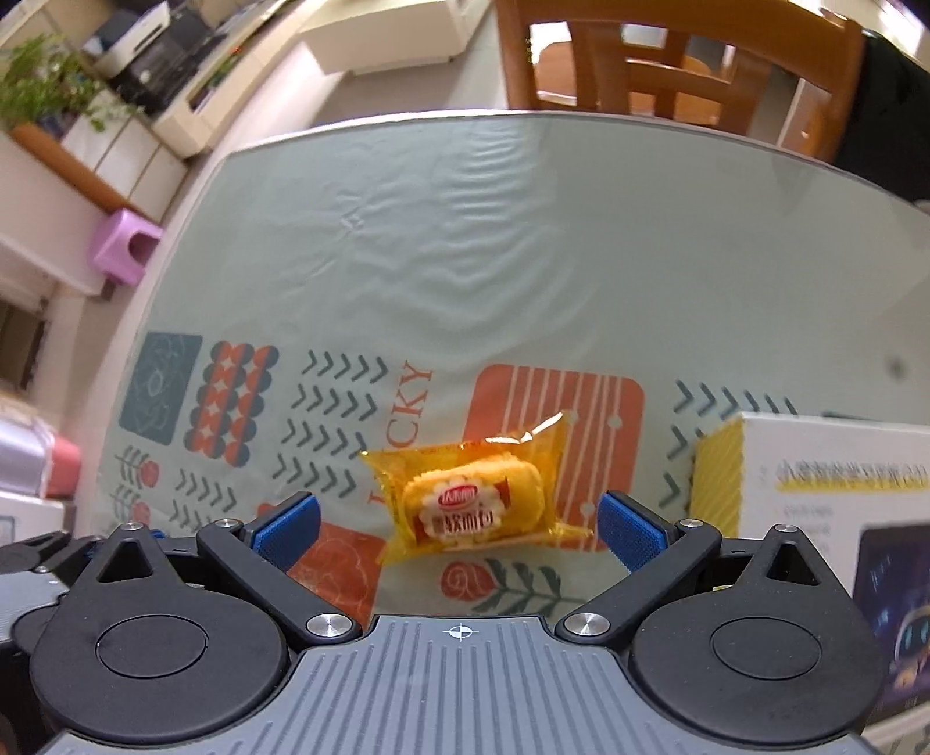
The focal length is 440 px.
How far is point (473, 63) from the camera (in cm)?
144.1
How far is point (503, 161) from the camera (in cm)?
30.9
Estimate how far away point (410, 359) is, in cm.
27.9
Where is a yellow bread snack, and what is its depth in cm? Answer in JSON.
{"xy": [476, 493], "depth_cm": 20.9}
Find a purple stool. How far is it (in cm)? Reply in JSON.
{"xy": [124, 242], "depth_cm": 145.9}
